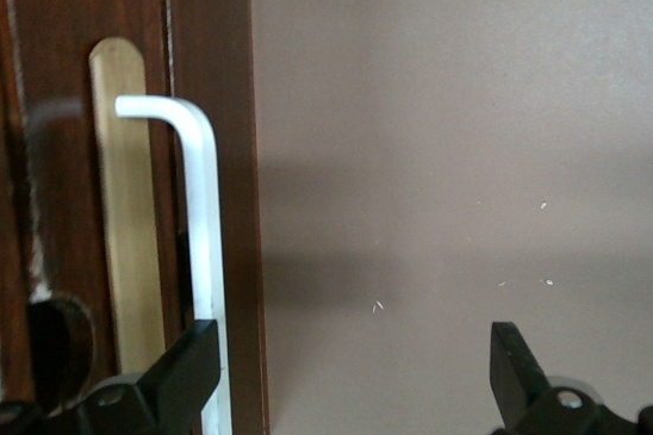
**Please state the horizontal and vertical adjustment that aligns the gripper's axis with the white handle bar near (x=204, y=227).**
5.5 centimetres left / 4.2 centimetres up.

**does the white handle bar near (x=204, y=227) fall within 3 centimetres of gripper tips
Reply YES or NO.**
NO.

